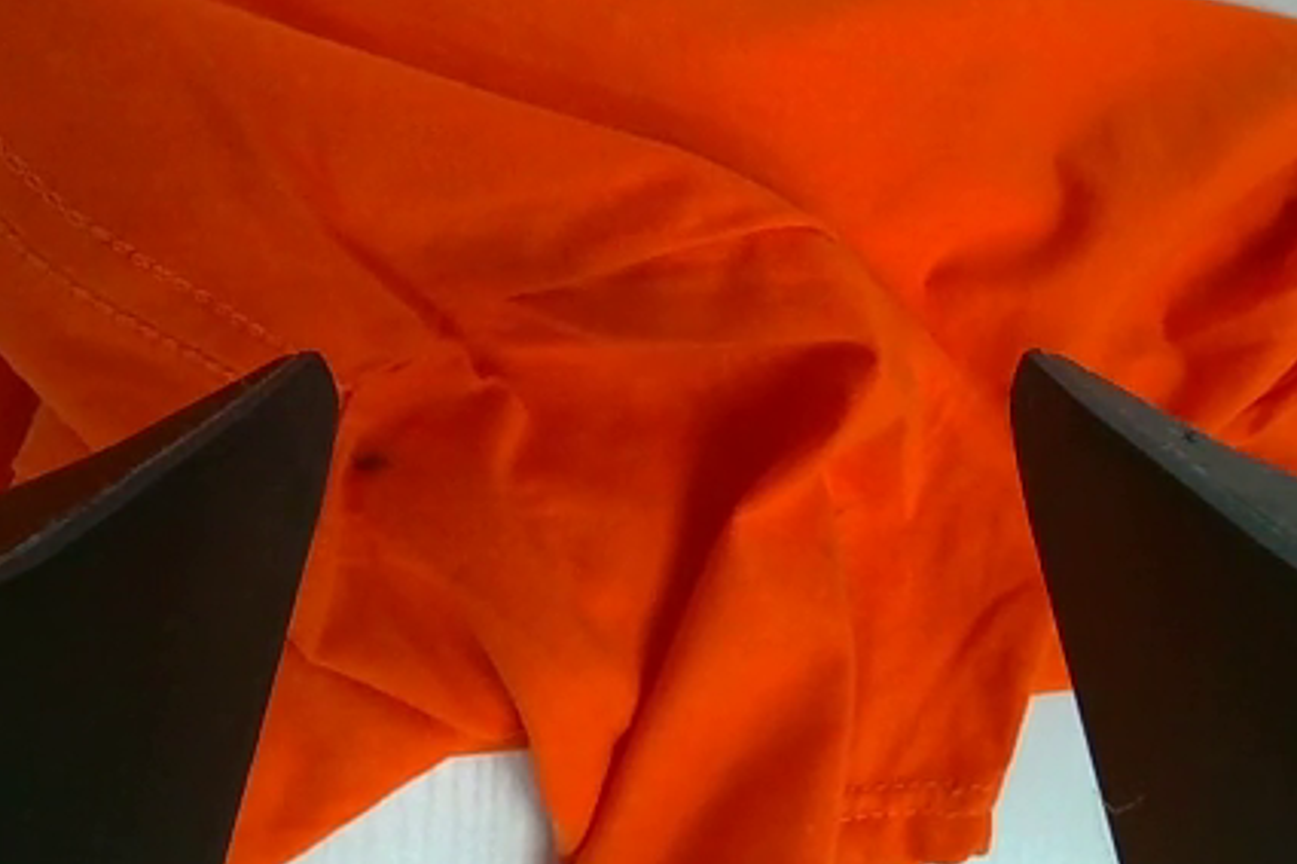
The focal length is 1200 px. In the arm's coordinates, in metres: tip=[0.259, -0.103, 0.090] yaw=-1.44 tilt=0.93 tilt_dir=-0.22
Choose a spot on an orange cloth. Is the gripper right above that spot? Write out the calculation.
Orange cloth: pixel (669, 233)
Spot straight below the gripper: (397, 366)
Error right in the image ≈ 0.035 m
Error up in the image ≈ 0.022 m
Image right, in the arm's axes = (cos(yaw), sin(yaw)) = (cos(-1.44), sin(-1.44)) = (0.130, -0.991)
Image up, in the arm's axes = (-sin(yaw), cos(yaw)) = (0.991, 0.130)
Move = error right × image right + error up × image up = 0.035 × (0.130, -0.991) + 0.022 × (0.991, 0.130) = (0.026, -0.032) m
Goal = tip + move = (0.259, -0.103) + (0.026, -0.032) = (0.285, -0.135) m
Length of the move = √(0.026² + (-0.032)²) = 0.041 m
Lined up (within 0.02 m)? 0.041 ≥ 0.02, so no
